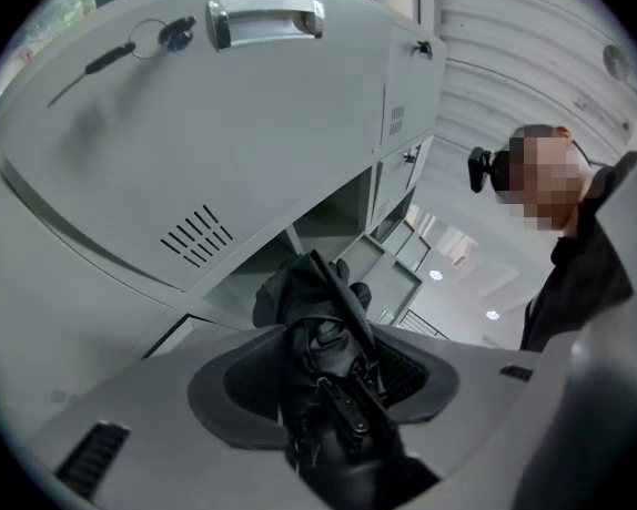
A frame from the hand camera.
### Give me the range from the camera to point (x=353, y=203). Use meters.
0.506

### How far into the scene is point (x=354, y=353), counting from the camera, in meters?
0.095

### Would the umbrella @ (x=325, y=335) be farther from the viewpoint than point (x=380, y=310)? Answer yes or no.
no

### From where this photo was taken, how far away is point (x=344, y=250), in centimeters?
54.9

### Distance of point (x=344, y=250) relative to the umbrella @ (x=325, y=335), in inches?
18.2

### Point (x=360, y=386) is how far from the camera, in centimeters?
8.0

